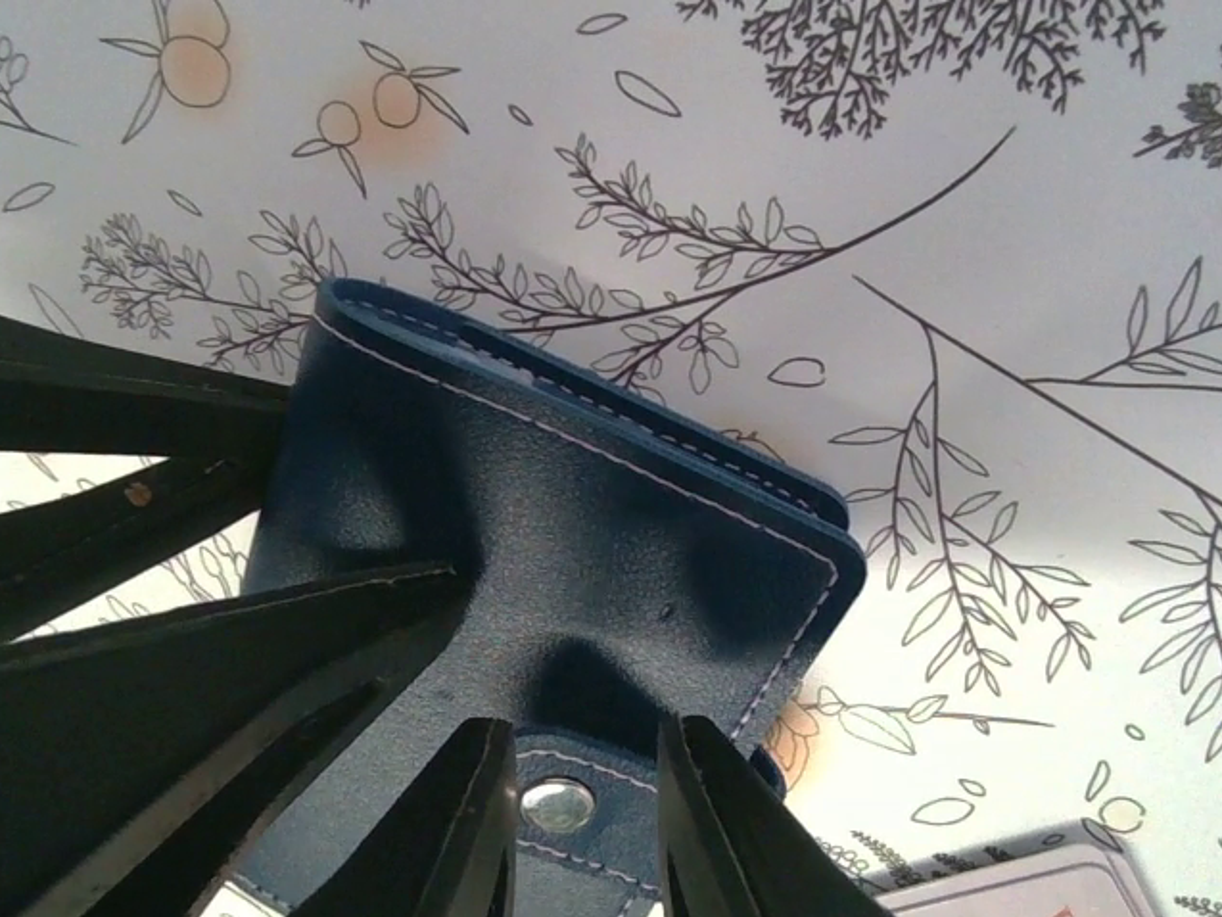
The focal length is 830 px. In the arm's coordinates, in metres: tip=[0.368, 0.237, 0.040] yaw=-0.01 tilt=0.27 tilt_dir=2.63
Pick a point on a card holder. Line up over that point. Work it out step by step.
Card holder: pixel (658, 555)
Spot straight below the gripper: (624, 691)
Offset right in the picture ≈ 0.005 m
Offset up in the picture ≈ 0.020 m
Picture right, in the arm's axes = (cos(yaw), sin(yaw)) = (cos(-0.01), sin(-0.01)) = (1.000, -0.010)
Picture up, in the arm's axes = (-sin(yaw), cos(yaw)) = (0.010, 1.000)
Move = offset right × picture right + offset up × picture up = 0.005 × (1.000, -0.010) + 0.020 × (0.010, 1.000) = (0.005, 0.020) m
New position = tip + move = (0.368, 0.237) + (0.005, 0.020) = (0.373, 0.257) m
Length of the move = √(0.005² + 0.020²) = 0.021 m
Lined up before the move (within 0.02 m)? 0.021 ≥ 0.02, so no
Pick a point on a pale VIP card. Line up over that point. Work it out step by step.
Pale VIP card: pixel (1071, 883)
Spot straight below the gripper: (624, 691)
Offset right in the picture ≈ 0.062 m
Offset up in the picture ≈ -0.033 m
Picture right, in the arm's axes = (cos(yaw), sin(yaw)) = (cos(-0.01), sin(-0.01)) = (1.000, -0.010)
Picture up, in the arm's axes = (-sin(yaw), cos(yaw)) = (0.010, 1.000)
Move = offset right × picture right + offset up × picture up = 0.062 × (1.000, -0.010) + (-0.033) × (0.010, 1.000) = (0.062, -0.034) m
New position = tip + move = (0.368, 0.237) + (0.062, -0.034) = (0.430, 0.203) m
Length of the move = √(0.062² + (-0.034)²) = 0.071 m
Lined up before the move (within 0.02 m)? 0.071 ≥ 0.02, so no
